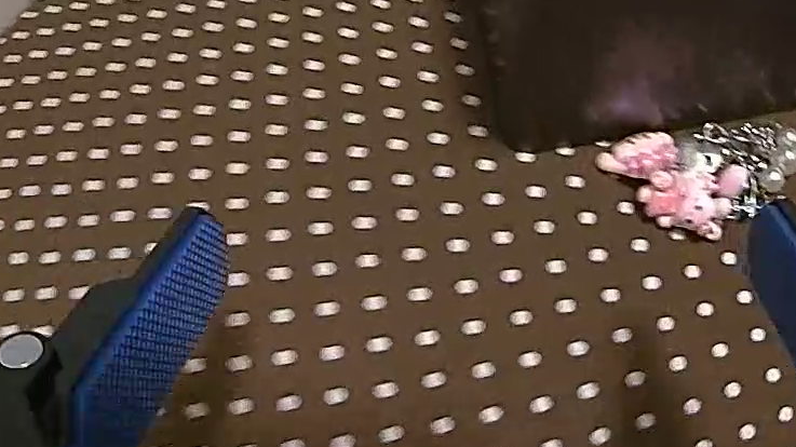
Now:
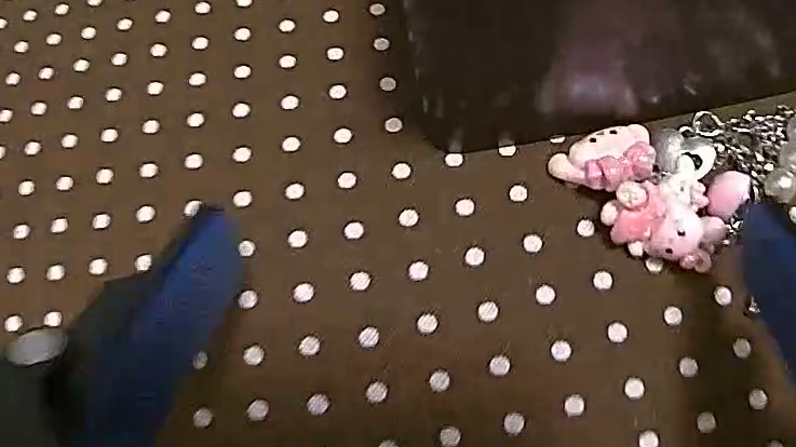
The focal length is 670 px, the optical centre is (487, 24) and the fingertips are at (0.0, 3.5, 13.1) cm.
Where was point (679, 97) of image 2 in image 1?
[694, 113]
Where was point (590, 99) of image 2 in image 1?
[628, 114]
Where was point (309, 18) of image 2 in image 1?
[402, 48]
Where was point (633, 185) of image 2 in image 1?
[662, 172]
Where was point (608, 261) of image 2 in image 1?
[643, 231]
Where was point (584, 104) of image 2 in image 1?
[623, 117]
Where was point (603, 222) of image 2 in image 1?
[639, 201]
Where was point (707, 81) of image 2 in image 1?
[716, 102]
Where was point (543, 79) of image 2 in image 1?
[592, 98]
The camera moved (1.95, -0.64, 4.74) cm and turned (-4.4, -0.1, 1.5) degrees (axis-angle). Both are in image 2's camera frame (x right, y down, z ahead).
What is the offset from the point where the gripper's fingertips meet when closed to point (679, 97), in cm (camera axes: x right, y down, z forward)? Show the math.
In image 1: (694, 113)
Lens distortion: small
With the camera's turn undone = (694, 113) rotated by (4.4, 0.1, -1.5) degrees = (695, 56)
Disparity in y = 56 − 97 = -41 px
Pixels from centre = 56 − 24 = 32 px
Depth = (focal length × move down − pixels from centre × move ahead) ÷ disparity = (670 × (-0.64) − 32 × 4.74) ÷ (-41) = (-428.8 − 151.68) ÷ (-41) = -580.48 ÷ (-41) = 14.2 cm
Right of the camera = (x − centre x) × depth ÷ focal length = (679 − 487) × 14.2 ÷ 670 = 4.1 cm
Down from the camera = (y − centre y) × depth ÷ focal length = (97 − 24) × 14.2 ÷ 670 = 1.5 cm
Offset = (right, down, depth) − fingertips = (4.1, 1.5, 14.2) − (0.0, 3.5, 13.1) = (4.1, -2.0, 1.1) cm
Would the fingertips close on that exact spot? no
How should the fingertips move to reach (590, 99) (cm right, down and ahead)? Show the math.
In image 1: (628, 114)
Lens distortion: small
With the camera's turn undone = (628, 114) rotated by (4.4, 0.1, -1.5) degrees = (630, 58)
Disparity in y = 58 − 99 = -41 px
Pixels from centre = 58 − 24 = 34 px
Depth = (focal length × move down − pixels from centre × move ahead) ÷ disparity = (670 × (-0.64) − 34 × 4.74) ÷ (-41) = (-428.8 − 161.16) ÷ (-41) = -589.96 ÷ (-41) = 14.4 cm
Right of the camera = (x − centre x) × depth ÷ focal length = (590 − 487) × 14.4 ÷ 670 = 2.2 cm
Down from the camera = (y − centre y) × depth ÷ focal length = (99 − 24) × 14.4 ÷ 670 = 1.6 cm
Offset = (right, down, depth) − fingertips = (2.2, 1.6, 14.4) − (0.0, 3.5, 13.1) = (2.2, -1.9, 1.3) cm
Would the fingertips close on that exact spot? no
